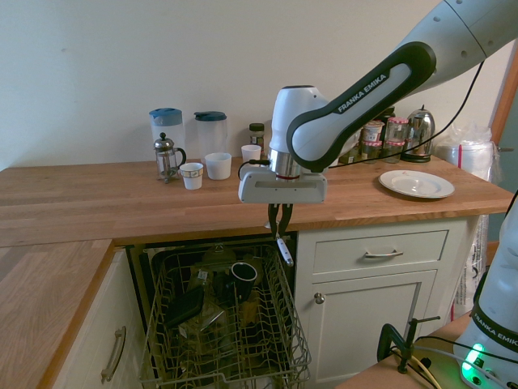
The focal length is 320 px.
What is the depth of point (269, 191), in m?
0.727
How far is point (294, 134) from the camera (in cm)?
55.7
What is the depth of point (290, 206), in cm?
76.0
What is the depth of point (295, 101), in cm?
63.6
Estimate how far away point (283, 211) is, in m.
0.763
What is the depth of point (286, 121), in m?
0.651
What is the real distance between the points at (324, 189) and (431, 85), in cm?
31.3
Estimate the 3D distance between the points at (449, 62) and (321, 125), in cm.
20.1
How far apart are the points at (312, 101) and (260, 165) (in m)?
0.175
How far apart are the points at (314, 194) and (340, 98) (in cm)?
28.0
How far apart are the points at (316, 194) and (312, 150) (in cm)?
22.3
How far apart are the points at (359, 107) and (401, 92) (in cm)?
6.2
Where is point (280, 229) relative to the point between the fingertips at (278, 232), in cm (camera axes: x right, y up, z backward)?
0.6, 0.9, 0.7
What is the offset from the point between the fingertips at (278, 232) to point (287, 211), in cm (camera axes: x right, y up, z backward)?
2.1, 5.3, 3.1
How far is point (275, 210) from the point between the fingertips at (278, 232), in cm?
7.0
